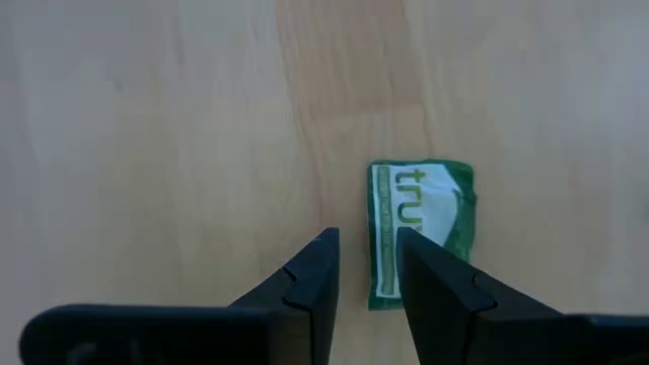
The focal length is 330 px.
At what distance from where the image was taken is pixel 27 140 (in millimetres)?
114

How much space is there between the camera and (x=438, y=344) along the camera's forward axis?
7.0 centimetres

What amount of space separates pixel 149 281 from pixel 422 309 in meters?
0.09

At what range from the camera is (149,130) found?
115 mm

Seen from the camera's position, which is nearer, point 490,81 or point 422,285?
point 422,285

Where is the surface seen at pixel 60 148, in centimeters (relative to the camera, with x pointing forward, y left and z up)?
(11.4, 9.4, 1.3)

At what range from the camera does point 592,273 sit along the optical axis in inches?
4.49

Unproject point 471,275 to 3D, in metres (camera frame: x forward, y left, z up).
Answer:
(0.070, -0.031, -0.019)

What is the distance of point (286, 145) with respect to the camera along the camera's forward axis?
11.5 centimetres

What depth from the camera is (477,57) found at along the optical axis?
0.388 feet

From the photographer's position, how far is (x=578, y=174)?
0.12m

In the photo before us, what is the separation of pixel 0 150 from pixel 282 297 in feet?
0.40

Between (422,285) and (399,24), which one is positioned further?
(399,24)

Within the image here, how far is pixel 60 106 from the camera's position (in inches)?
4.53

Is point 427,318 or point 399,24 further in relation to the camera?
point 399,24

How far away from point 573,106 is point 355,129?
0.262ft

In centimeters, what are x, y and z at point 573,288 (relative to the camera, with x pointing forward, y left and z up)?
(11.4, -8.6, -3.6)

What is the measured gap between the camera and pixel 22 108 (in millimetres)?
115

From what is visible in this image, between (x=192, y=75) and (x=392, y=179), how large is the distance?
0.08 metres

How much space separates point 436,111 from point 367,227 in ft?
0.16

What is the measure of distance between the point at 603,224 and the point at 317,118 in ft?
0.35
